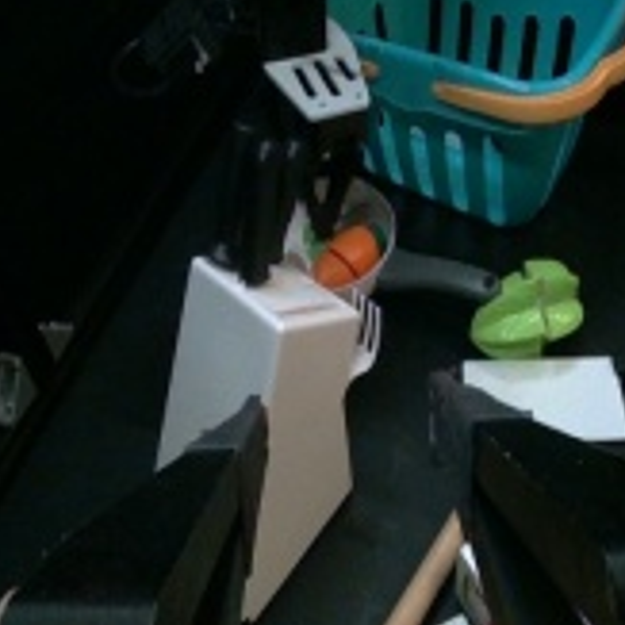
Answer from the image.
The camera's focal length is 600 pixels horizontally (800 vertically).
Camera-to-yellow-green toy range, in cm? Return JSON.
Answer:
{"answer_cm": 36.1}
